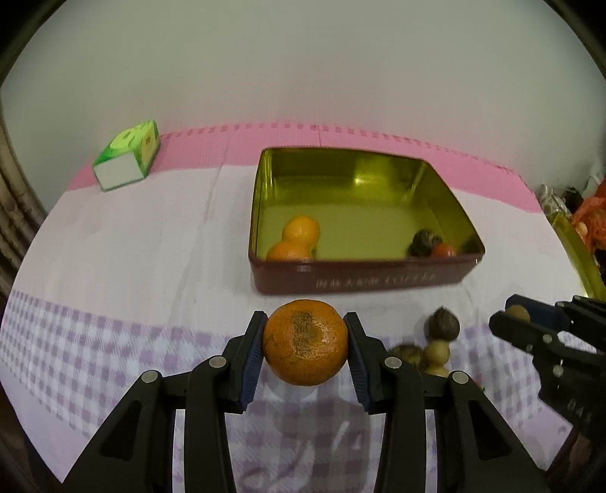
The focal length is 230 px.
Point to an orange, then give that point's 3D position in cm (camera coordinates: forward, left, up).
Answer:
(305,342), at (9.2, -0.1, -3.6)

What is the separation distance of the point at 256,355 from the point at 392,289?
16.3 centimetres

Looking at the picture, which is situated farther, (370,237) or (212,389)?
(370,237)

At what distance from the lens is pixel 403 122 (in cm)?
40.0

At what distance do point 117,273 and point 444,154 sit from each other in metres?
0.606

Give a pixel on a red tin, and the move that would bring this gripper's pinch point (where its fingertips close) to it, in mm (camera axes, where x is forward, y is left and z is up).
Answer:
(364, 279), offset (63, -51, 15)

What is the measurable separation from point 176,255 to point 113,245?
0.109 meters

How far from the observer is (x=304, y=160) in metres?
0.288

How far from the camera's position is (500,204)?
0.337m

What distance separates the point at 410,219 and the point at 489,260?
0.133 m

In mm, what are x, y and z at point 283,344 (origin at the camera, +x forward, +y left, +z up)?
(92, 8, -37)

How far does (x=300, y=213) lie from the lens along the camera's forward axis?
270mm

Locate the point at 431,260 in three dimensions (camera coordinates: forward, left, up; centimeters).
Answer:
(17.9, -11.0, -0.3)

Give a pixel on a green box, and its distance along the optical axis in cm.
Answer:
(127, 161), 27.1 cm

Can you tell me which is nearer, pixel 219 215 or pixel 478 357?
pixel 478 357

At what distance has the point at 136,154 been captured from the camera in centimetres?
27.3

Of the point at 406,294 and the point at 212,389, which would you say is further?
the point at 406,294

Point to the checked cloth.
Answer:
[95, 341]

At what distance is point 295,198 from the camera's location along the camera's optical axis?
0.286m

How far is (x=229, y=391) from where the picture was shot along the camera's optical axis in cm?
6.7

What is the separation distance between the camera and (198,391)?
0.197 feet

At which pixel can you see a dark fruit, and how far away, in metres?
(425,242), 0.226 metres
